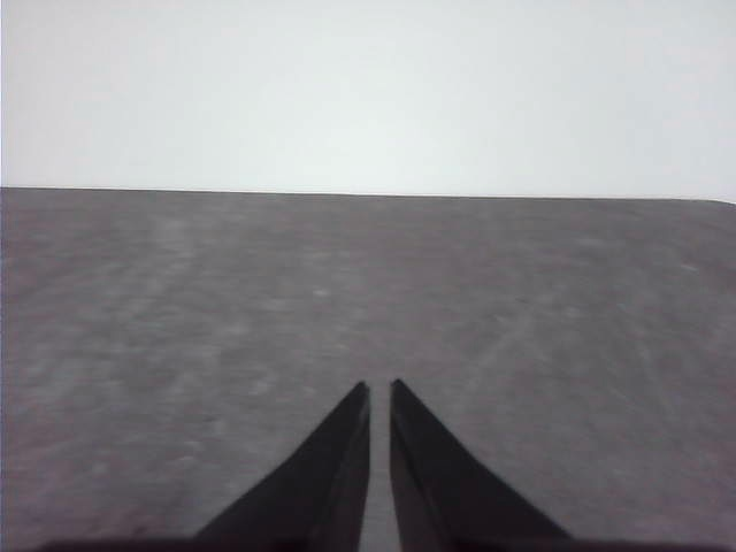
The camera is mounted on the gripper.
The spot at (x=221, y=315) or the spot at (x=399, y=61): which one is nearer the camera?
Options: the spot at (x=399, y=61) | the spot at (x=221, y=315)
the spot at (x=221, y=315)
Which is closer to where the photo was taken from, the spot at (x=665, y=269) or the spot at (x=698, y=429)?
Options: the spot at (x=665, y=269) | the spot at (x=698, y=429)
the spot at (x=698, y=429)
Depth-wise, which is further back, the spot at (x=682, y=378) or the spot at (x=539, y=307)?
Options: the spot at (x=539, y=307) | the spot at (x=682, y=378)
the spot at (x=539, y=307)
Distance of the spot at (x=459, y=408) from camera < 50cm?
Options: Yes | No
Yes
